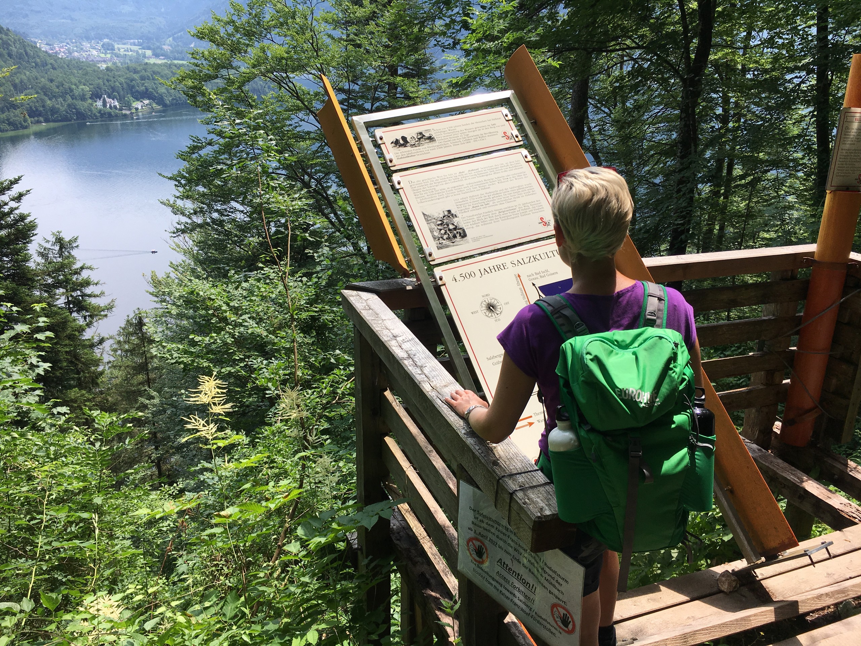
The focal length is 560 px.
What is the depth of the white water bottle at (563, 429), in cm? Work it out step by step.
Edge pixels: (563, 406), (563, 451)
Physical size ≈ 8.6 cm
Apparent size = 451 - 406 = 45 px
Depth = focal length · physical size / apparent size = 560 · 8.6 / 45 = 107.0 cm
